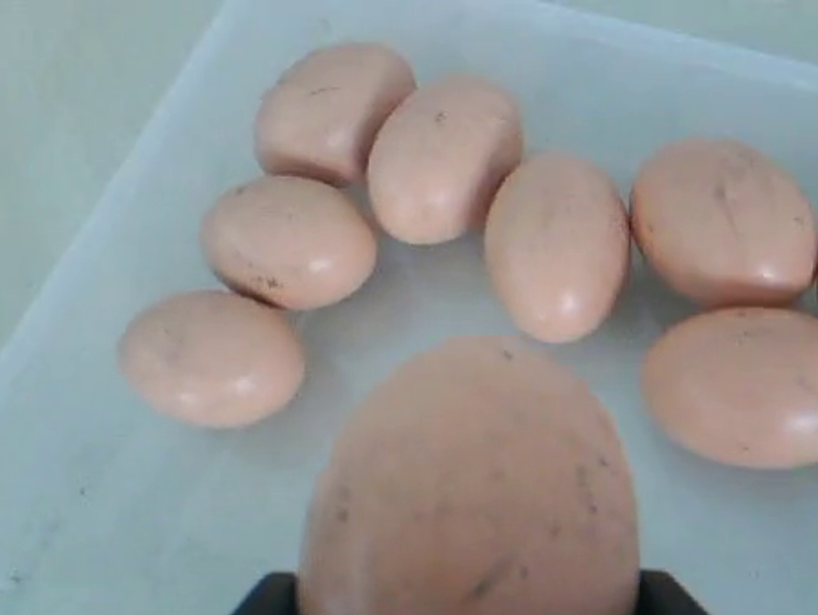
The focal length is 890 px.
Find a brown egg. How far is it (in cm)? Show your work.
Location: (469, 572)
Opposite edges: (300, 572), (637, 572)
Apparent size = 637 - 300 = 337 px
True size ≈ 4.0 cm
Depth = focal length * true size / apparent size = 890 * 4.0 / 337 = 10.6 cm
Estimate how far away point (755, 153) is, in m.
0.241
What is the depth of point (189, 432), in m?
0.307
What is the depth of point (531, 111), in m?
0.311
